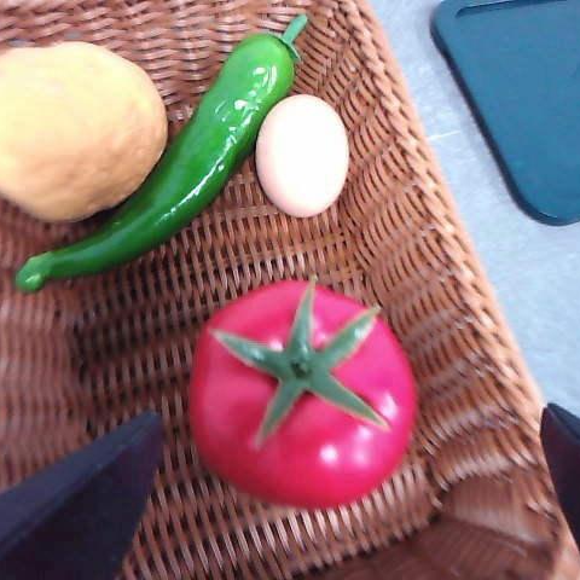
Quick check: width of the glossy red tomato in centimeters? Format: JSON
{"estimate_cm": 7.6}
Please work out how wide the egg is. Give it in centimeters. Format: JSON
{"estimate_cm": 4.2}
Which is more close to camera, the egg or the glossy red tomato? Format: JSON
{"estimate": "glossy red tomato"}
